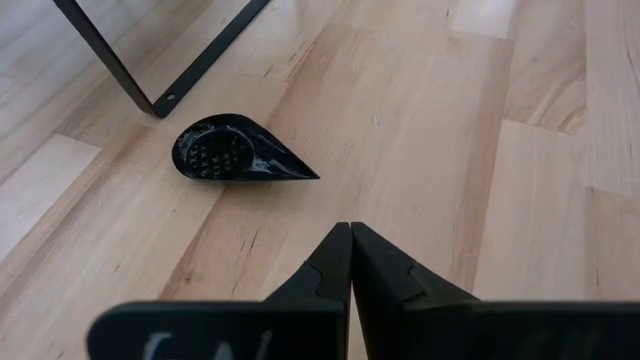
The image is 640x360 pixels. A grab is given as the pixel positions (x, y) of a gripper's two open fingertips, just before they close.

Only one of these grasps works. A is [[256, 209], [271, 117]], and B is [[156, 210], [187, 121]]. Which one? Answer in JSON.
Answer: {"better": "A", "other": "slips"}

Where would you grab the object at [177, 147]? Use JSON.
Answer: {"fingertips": [[218, 220], [254, 100]]}

